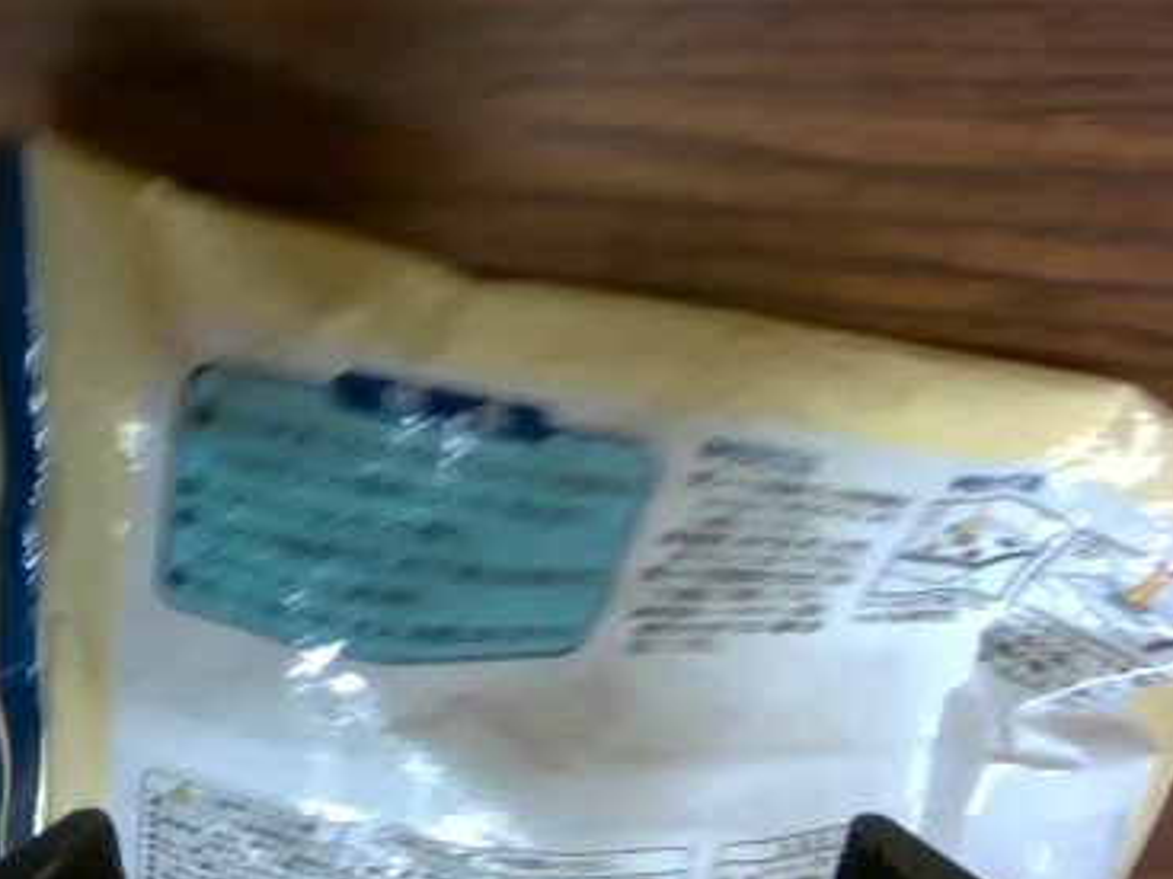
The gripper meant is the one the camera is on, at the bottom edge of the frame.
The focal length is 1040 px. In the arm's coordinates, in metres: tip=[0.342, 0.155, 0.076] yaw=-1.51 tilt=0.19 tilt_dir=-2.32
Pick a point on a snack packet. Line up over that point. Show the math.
Snack packet: at (500, 589)
Spot straight below the gripper: (418, 496)
Gap right in the image: about 0.012 m
Gap up in the image: about -0.017 m
Image right, in the arm's axes = (cos(yaw), sin(yaw)) = (cos(-1.51), sin(-1.51)) = (0.061, -0.998)
Image up, in the arm's axes = (-sin(yaw), cos(yaw)) = (0.998, 0.061)
Move = gap right * image right + gap up * image up = 0.012 * (0.061, -0.998) + (-0.017) * (0.998, 0.061) = (-0.016, -0.013) m
Target = tip + move = (0.342, 0.155) + (-0.016, -0.013) = (0.326, 0.142) m
Length of the move = sqrt((-0.016)^2 + (-0.013)^2) = 0.021 m
Already lined up (within 0.02 m)? 0.021 >= 0.02, so no
